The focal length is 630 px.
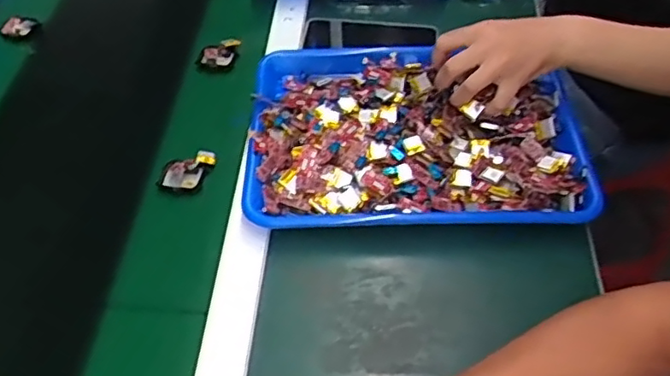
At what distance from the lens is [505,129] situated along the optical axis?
24.93 inches

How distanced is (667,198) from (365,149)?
2.378ft

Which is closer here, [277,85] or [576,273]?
[576,273]

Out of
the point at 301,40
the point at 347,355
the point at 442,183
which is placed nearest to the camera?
the point at 347,355

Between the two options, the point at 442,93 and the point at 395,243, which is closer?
the point at 395,243

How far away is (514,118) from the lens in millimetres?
639

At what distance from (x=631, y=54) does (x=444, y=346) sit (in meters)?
0.35

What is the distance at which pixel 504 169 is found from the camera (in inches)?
23.32

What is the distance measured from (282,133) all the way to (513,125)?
23.4cm

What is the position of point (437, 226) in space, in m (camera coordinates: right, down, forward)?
(0.091, 0.035, 0.560)

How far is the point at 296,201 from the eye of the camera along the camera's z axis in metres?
0.58

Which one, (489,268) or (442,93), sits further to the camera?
(442,93)

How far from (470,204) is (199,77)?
0.37 m

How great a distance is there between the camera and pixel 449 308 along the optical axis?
0.54 meters

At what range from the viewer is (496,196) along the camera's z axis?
57.3 centimetres

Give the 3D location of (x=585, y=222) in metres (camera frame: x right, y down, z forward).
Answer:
(0.224, 0.031, 0.559)

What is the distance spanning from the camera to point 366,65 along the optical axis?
27.22 inches

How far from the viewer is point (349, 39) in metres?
0.80

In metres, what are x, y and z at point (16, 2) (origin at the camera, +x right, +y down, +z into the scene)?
(-0.552, -0.322, 1.085)

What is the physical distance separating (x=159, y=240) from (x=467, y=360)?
0.32 meters

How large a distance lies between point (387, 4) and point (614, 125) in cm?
36.1

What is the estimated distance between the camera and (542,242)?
560 millimetres

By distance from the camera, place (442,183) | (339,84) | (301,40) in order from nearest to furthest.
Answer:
1. (442,183)
2. (339,84)
3. (301,40)
